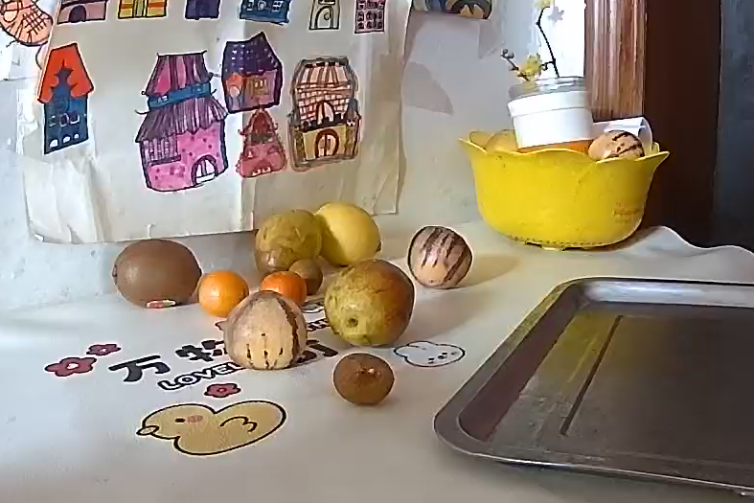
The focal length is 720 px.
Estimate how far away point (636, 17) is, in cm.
69.6
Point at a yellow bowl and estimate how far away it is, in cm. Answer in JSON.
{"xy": [552, 197], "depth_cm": 62.9}
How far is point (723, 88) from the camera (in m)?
0.845
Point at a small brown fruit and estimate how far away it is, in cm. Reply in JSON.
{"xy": [360, 378], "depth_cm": 34.8}
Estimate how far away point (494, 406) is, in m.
0.348
